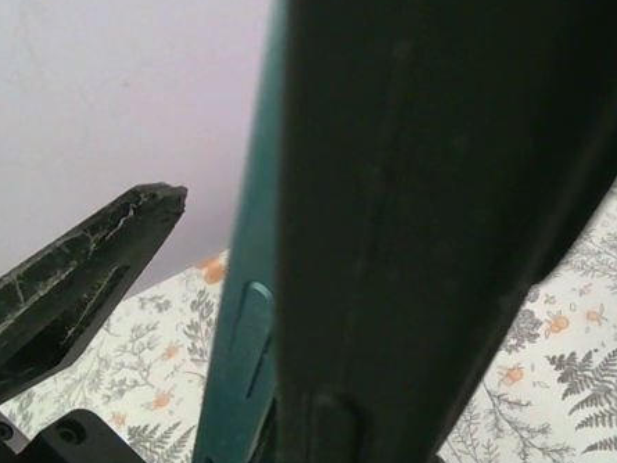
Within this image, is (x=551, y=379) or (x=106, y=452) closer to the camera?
(x=106, y=452)

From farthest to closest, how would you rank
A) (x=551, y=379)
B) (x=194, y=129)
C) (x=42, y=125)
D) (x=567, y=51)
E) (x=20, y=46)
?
(x=194, y=129)
(x=42, y=125)
(x=20, y=46)
(x=551, y=379)
(x=567, y=51)

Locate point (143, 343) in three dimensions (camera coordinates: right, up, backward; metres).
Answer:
(-0.167, -0.115, -0.621)

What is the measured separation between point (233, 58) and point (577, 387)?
45.9 centimetres

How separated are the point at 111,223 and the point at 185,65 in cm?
56.0

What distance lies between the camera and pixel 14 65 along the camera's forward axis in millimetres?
592

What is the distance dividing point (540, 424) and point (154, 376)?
14.11 inches

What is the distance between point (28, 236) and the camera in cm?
68.9

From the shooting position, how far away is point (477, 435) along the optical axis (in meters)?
0.409

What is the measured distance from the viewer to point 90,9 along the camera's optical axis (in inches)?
22.90

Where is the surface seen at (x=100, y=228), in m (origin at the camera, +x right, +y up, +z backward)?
(-0.034, 0.000, -0.103)

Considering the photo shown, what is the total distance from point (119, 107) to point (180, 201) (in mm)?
560

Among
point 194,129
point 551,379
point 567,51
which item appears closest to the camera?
point 567,51

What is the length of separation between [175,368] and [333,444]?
547mm

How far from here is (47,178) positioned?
2.158 ft

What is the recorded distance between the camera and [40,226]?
2.251ft

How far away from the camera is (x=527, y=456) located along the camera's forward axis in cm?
38.3

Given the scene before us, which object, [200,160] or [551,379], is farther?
[200,160]

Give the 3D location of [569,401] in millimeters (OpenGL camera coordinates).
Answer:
(186, -121, -401)

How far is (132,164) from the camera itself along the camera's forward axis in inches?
26.52

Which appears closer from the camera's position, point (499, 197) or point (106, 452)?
point (499, 197)

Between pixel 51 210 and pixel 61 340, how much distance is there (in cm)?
58.3

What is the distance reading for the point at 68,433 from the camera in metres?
0.157
